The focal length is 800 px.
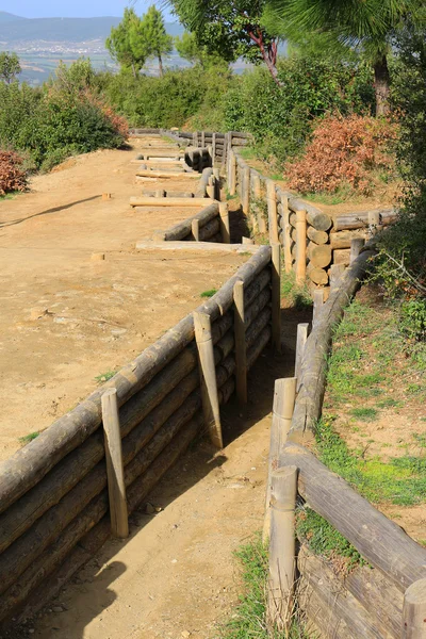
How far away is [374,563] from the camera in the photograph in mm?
3951

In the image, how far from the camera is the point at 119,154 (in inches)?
1147

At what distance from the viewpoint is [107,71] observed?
5400cm

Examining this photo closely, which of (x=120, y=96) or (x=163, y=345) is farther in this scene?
(x=120, y=96)

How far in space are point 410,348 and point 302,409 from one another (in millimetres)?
1952

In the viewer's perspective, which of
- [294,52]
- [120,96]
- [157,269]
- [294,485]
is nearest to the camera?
[294,485]

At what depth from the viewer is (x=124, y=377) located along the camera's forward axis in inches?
265

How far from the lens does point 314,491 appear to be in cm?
457

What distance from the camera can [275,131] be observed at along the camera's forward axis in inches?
822

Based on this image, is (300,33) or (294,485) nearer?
(294,485)

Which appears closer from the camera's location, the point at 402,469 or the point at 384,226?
the point at 402,469

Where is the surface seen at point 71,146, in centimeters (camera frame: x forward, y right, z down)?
(2908, -512, -628)

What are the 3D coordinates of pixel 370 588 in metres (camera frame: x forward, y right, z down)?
(4.18, 0.82, 1.40)

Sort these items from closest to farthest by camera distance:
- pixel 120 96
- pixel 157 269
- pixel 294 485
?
pixel 294 485 < pixel 157 269 < pixel 120 96

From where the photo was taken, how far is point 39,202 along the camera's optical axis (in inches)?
765

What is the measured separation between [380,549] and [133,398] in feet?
11.4

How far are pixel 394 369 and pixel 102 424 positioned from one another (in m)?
2.66

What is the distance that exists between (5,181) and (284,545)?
17866 mm

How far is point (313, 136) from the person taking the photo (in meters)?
18.5

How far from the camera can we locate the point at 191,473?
25.9 feet

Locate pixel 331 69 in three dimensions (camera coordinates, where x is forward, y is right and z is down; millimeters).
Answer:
(20859, 3089, -6497)

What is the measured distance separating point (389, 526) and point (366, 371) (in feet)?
10.7

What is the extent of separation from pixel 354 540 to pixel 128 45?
255ft
